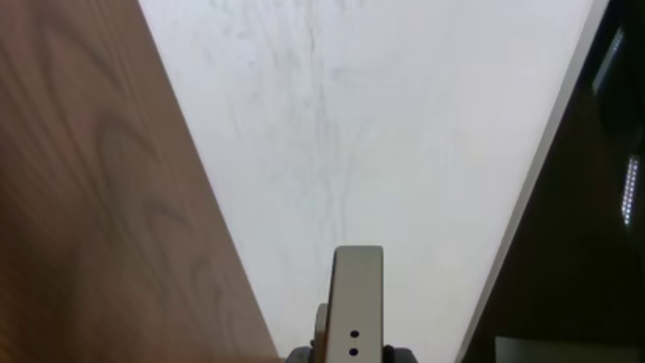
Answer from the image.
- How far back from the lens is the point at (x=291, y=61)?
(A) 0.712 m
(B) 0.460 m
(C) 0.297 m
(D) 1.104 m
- B
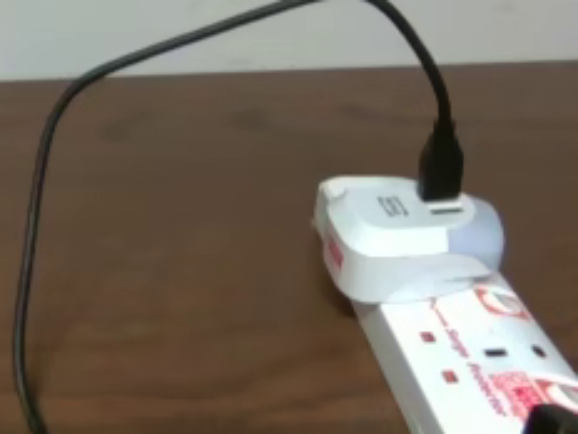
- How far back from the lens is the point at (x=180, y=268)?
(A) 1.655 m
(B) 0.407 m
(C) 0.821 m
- B
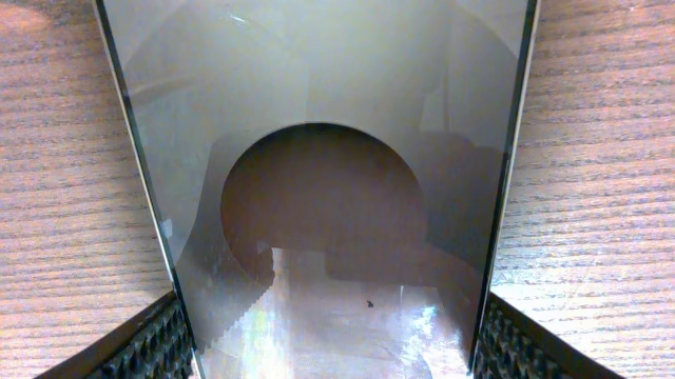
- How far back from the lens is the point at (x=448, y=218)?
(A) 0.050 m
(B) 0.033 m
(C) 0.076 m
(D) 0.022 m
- C
